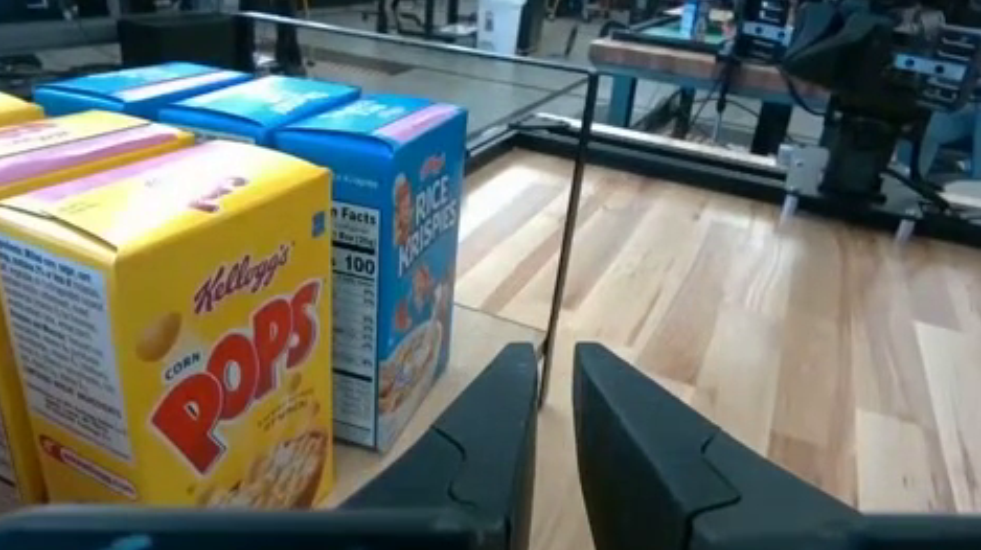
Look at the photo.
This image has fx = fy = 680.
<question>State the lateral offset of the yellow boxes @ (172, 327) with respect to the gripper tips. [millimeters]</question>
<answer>Left by 85 mm</answer>
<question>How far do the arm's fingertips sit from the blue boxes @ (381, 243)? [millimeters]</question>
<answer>123 mm</answer>
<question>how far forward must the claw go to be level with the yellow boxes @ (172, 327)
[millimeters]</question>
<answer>42 mm</answer>
